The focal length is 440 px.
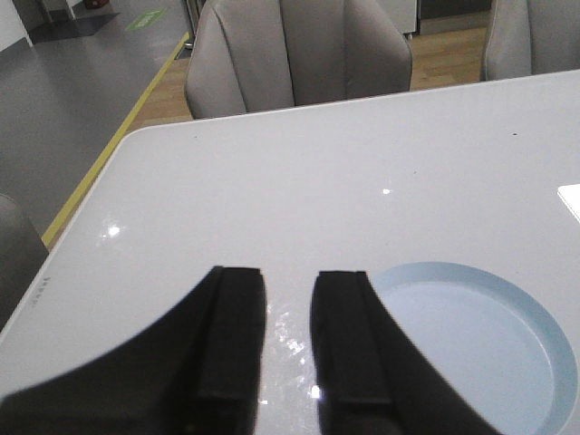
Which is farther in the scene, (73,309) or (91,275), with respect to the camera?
(91,275)

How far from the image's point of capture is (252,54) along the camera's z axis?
1013 mm

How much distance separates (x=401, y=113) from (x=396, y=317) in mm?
411

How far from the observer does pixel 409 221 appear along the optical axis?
51.8 centimetres

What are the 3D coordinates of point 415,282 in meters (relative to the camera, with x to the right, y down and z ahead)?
(0.124, 0.085, 0.444)

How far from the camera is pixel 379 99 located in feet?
2.574

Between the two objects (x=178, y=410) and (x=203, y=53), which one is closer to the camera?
(x=178, y=410)

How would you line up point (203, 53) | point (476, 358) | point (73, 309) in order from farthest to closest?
point (203, 53), point (73, 309), point (476, 358)

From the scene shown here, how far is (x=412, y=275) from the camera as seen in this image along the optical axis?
449 millimetres

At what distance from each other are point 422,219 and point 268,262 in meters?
0.185

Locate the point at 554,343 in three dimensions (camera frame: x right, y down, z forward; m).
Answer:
(0.218, 0.121, 0.371)

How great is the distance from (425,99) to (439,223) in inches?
12.64

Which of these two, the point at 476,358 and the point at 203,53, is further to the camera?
the point at 203,53

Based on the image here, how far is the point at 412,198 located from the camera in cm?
55.1

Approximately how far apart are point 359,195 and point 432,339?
0.225 metres

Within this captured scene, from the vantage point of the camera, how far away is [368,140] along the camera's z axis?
0.676 meters

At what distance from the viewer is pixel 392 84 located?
0.967m

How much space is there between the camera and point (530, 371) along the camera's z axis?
355mm

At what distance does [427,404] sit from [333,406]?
0.015m

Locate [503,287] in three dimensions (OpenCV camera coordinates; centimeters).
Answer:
(19.6, 8.3, 41.3)

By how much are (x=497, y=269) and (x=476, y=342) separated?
9.3cm

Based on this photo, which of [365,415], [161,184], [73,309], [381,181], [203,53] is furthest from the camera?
[203,53]

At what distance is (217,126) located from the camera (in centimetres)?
79.2
